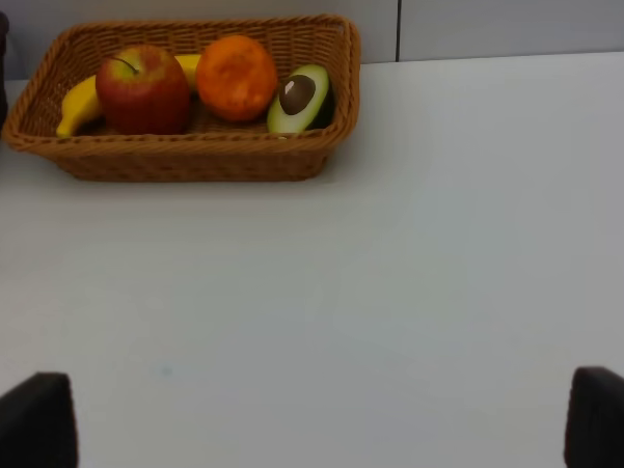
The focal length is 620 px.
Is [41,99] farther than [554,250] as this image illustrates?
Yes

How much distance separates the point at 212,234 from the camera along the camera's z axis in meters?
0.515

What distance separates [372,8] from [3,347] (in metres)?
0.448

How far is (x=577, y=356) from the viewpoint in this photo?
0.417m

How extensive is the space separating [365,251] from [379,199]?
0.194ft

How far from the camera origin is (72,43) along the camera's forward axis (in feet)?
1.996

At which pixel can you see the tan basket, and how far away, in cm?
[182, 161], 51.9 cm

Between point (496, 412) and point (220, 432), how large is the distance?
17.4 cm

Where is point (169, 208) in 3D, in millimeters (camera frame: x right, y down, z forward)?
(-123, -22, 539)

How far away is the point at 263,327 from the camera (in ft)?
1.472

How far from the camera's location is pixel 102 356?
44.1cm

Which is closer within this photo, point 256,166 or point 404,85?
point 256,166

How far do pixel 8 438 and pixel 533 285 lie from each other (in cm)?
41.8

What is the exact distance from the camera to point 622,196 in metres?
0.511

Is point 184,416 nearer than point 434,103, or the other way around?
point 184,416

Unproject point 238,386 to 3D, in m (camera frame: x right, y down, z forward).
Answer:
(-0.049, 0.102, 0.418)

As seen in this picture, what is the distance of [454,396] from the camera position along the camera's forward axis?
40.2cm

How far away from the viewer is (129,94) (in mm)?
527
